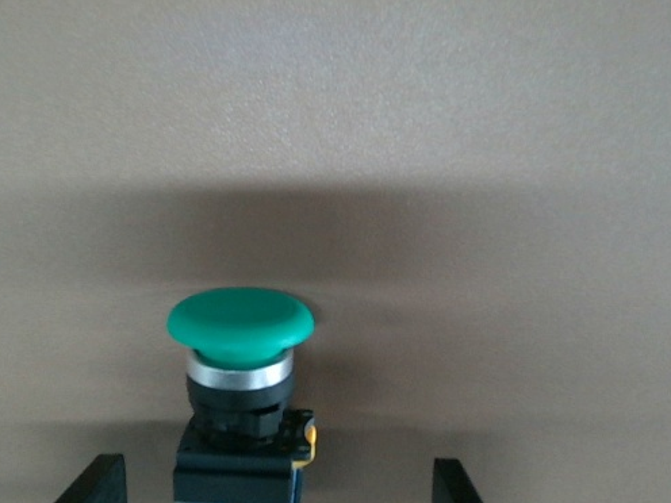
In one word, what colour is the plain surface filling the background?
Beige
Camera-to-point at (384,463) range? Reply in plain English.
The picture puts the point at (384,463) at a depth of 16.8 centimetres.
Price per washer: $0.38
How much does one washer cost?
$0.38
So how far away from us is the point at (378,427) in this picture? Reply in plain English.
The depth at the point at (378,427) is 16.6 centimetres.
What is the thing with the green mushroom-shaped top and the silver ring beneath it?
a push button
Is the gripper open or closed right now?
The gripper is open.
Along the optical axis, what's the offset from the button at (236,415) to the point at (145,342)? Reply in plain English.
The range offset of the point at (145,342) beyond the button at (236,415) is 3.0 centimetres.
